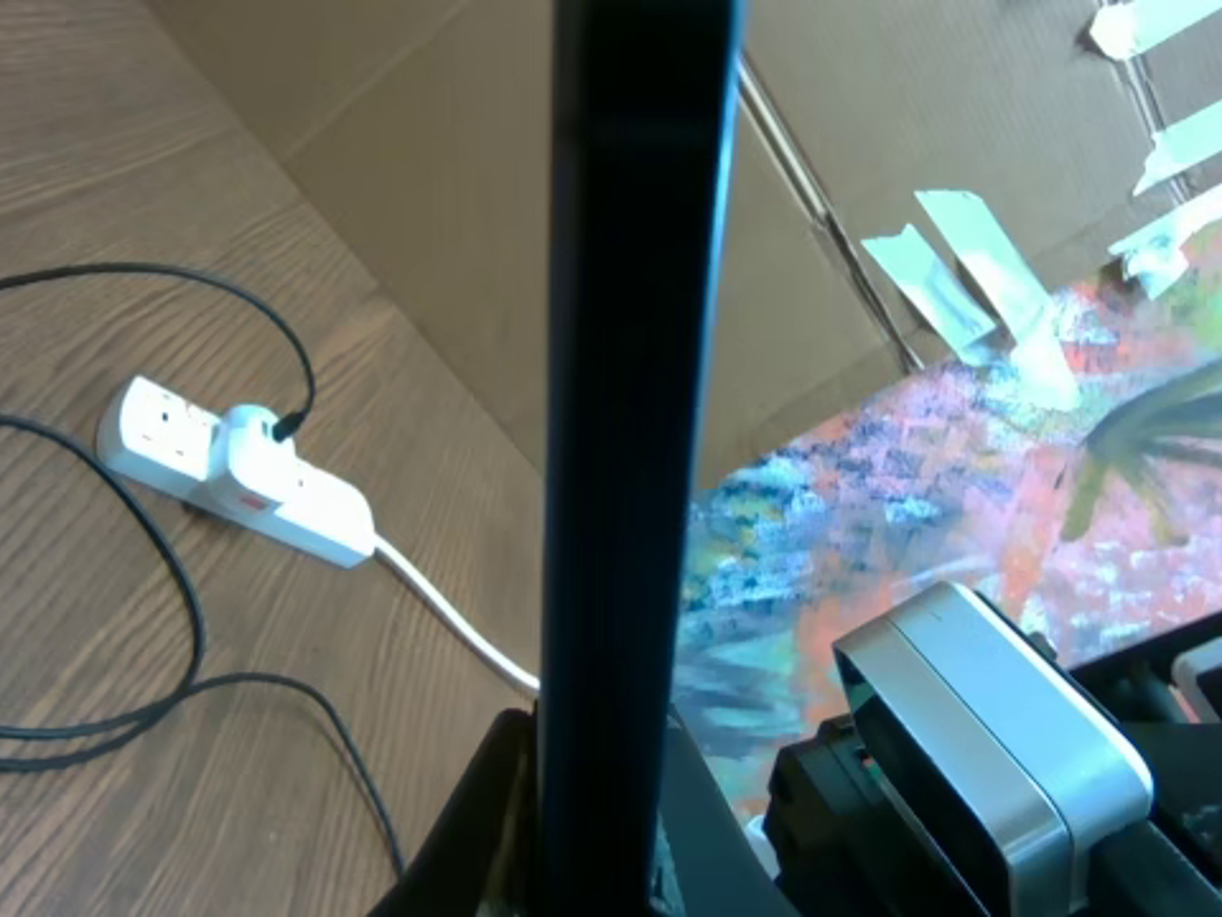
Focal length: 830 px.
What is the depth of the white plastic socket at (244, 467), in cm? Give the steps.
Real size ≈ 7.0 cm
Edge pixels: (225, 515), (268, 412)
Apparent size = √((268 − 225)² + (515 − 412)²) = 112 px
Distance from the camera = focal length × real size / apparent size = 830 × 7.0 / 112 = 51.9 cm
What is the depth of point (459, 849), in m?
0.062
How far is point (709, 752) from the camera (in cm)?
128.8
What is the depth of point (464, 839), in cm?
6.3
